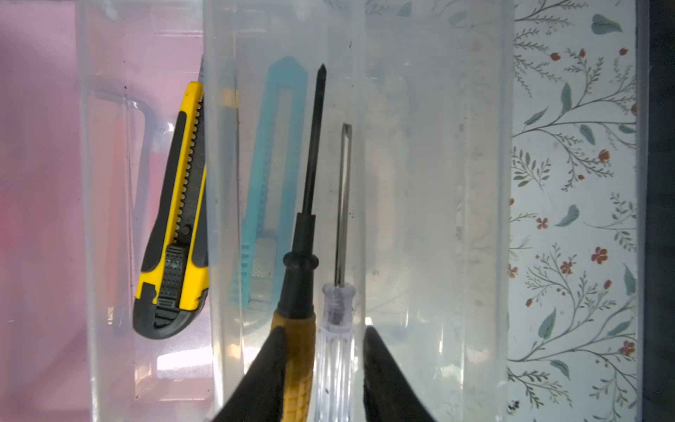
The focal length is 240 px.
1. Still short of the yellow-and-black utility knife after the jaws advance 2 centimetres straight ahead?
yes
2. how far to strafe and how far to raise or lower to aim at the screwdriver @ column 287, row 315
The offset is 1.5 centimetres to the left and 0.5 centimetres up.
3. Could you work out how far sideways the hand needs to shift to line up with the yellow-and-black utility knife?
8.6 centimetres to the left.
